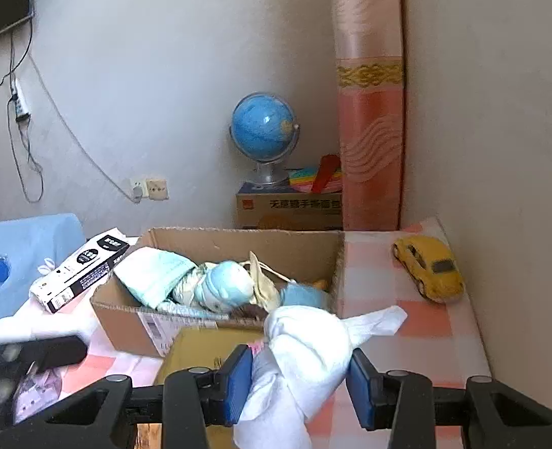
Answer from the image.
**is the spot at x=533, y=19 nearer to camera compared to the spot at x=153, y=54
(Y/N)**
Y

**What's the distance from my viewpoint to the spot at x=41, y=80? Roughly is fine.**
From the lens, the spot at x=41, y=80 is about 1286 mm away.

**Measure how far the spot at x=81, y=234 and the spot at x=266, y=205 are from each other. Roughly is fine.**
A string stretched from the spot at x=81, y=234 to the spot at x=266, y=205 would measure 549 mm.

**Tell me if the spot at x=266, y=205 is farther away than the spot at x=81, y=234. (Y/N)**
Y

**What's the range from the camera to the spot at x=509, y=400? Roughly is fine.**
Seen from the camera, the spot at x=509, y=400 lies at a depth of 69 mm.

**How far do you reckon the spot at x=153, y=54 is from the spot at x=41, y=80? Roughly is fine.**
In the real scene, the spot at x=153, y=54 and the spot at x=41, y=80 are separated by 546 mm, point to point.

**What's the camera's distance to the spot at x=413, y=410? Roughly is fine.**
The distance from the camera to the spot at x=413, y=410 is 70 mm.

